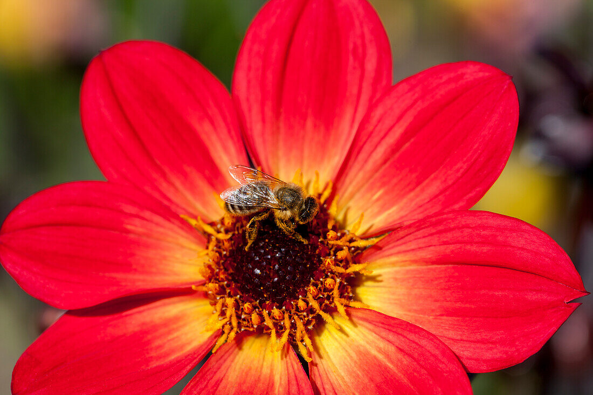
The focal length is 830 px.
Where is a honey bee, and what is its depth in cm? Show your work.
Pixel: (268, 201)
Opposite edges: (227, 188), (312, 218)
Size in pixels = sqrt((312 - 227)^2 + (218 - 188)^2) = 90 px
Real size: about 1.3 cm
Distance from the camera = focal length * real size / size in pixels = 830 * 1.3 / 90 = 12.0 cm
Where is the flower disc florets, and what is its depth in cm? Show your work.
Pixel: (279, 276)
Opposite edges: (199, 287), (363, 265)
Size in pixels = sqrt((363 - 199)^2 + (287 - 265)^2) = 165 px
Real size: about 2.3 cm
Distance from the camera = focal length * real size / size in pixels = 830 * 2.3 / 165 = 11.6 cm
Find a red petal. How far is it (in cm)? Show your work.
Pixel: (474, 284)
Opposite edges: (361, 261), (577, 305)
Size in pixels = sqrt((577 - 361)^2 + (305 - 261)^2) = 220 px
Real size: about 2.9 cm
Distance from the camera = focal length * real size / size in pixels = 830 * 2.9 / 220 = 10.9 cm
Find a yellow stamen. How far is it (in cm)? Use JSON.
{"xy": [300, 339], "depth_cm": 11.3}
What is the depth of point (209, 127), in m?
0.12
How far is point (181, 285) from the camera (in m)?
0.12
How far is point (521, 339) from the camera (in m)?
0.10
